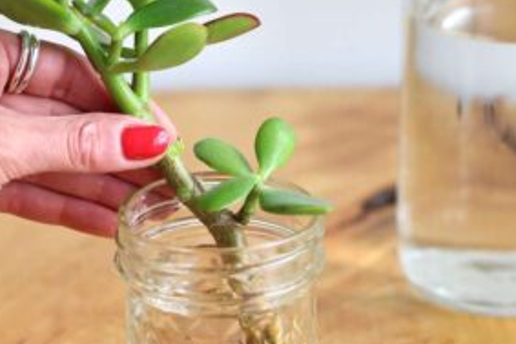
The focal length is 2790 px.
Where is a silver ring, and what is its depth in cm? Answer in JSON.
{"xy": [24, 62], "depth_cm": 98.0}
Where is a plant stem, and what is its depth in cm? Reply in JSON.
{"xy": [168, 162], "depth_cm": 93.5}
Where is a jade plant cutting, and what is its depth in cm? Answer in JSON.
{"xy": [128, 70], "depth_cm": 91.3}
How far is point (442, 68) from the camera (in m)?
1.09
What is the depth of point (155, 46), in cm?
89.6
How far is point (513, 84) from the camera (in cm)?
107.9
